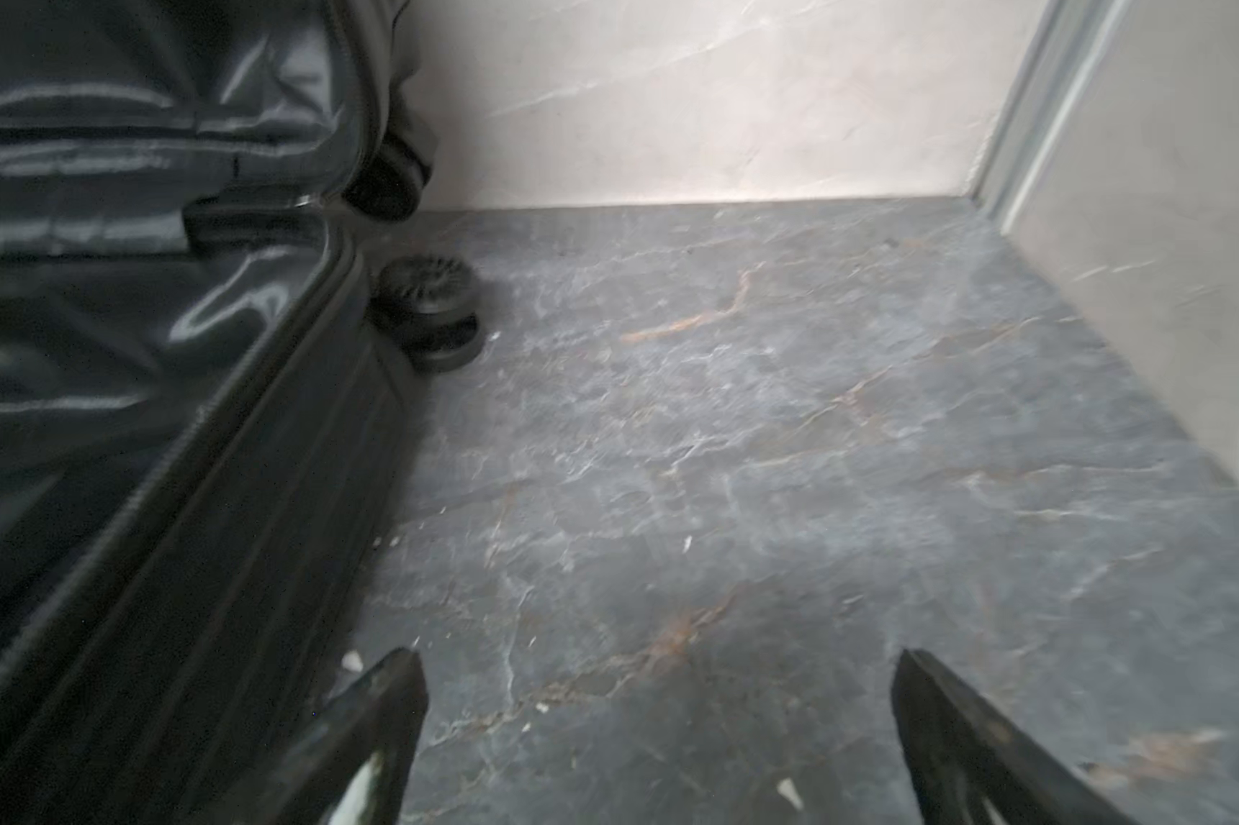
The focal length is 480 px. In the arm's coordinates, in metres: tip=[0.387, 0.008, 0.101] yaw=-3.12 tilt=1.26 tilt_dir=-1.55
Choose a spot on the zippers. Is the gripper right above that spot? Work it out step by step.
Zippers: at (168, 466)
Going straight down, the gripper lands at: (674, 771)
Error right in the image ~ -0.126 m
Error up in the image ~ 0.041 m
Image right, in the arm's axes = (cos(yaw), sin(yaw)) = (cos(-3.12), sin(-3.12)) = (-1.000, -0.022)
Image up, in the arm's axes = (-sin(yaw), cos(yaw)) = (0.022, -1.000)
Move = error right * image right + error up * image up = -0.126 * (-1.000, -0.022) + 0.041 * (0.022, -1.000) = (0.127, -0.038) m
Goal = tip + move = (0.387, 0.008) + (0.127, -0.038) = (0.514, -0.030) m
Length of the move = sqrt(0.127**2 + (-0.038)**2) = 0.133 m
Lined up (within 0.02 m)? 0.133 >= 0.02, so no
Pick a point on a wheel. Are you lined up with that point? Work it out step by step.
Wheel: at (430, 308)
Going straight down, the gripper lands at: (674, 771)
Error right in the image ~ -0.128 m
Error up in the image ~ 0.176 m
Image right, in the arm's axes = (cos(yaw), sin(yaw)) = (cos(-3.12), sin(-3.12)) = (-1.000, -0.022)
Image up, in the arm's axes = (-sin(yaw), cos(yaw)) = (0.022, -1.000)
Move = error right * image right + error up * image up = -0.128 * (-1.000, -0.022) + 0.176 * (0.022, -1.000) = (0.132, -0.173) m
Goal = tip + move = (0.387, 0.008) + (0.132, -0.173) = (0.519, -0.165) m
Length of the move = sqrt(0.132**2 + (-0.173)**2) = 0.218 m
Lined up (within 0.02 m)? 0.218 >= 0.02, so no
